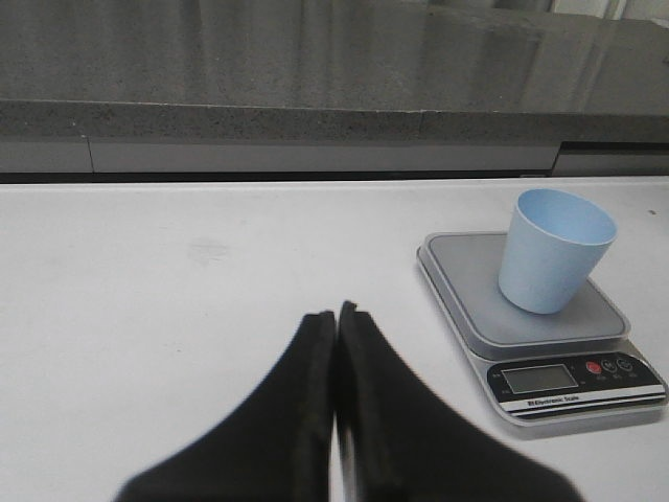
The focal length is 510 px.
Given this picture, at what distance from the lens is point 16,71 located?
0.57 meters

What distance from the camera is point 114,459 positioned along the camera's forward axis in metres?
0.33

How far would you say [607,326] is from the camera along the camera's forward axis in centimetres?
42.5

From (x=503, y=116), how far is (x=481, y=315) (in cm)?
30.8

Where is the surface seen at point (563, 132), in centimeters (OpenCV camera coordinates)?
(29.4, -12.3, 66.4)

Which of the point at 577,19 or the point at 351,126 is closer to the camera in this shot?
the point at 351,126

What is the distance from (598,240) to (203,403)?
1.055 feet

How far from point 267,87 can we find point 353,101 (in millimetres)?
107

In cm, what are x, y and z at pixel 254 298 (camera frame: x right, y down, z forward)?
(-7.2, 6.3, 45.7)

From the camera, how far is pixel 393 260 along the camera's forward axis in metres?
0.53

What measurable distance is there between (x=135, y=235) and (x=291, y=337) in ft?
0.66

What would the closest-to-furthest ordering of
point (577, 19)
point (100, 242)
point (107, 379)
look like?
point (107, 379), point (100, 242), point (577, 19)

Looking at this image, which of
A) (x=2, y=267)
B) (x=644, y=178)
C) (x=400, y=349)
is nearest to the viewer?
(x=400, y=349)

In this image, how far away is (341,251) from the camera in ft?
1.73

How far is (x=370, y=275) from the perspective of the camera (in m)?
0.50

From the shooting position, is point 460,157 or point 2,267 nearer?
point 2,267

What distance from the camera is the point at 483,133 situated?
0.64 metres

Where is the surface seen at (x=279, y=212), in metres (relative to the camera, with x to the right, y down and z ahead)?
(-0.062, -0.017, 0.573)

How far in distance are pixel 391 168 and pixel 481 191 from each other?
4.66 inches

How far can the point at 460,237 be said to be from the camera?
0.51 m

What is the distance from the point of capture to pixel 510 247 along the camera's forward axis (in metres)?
0.42

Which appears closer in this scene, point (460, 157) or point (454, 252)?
point (454, 252)

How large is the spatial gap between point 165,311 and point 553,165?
0.55 metres
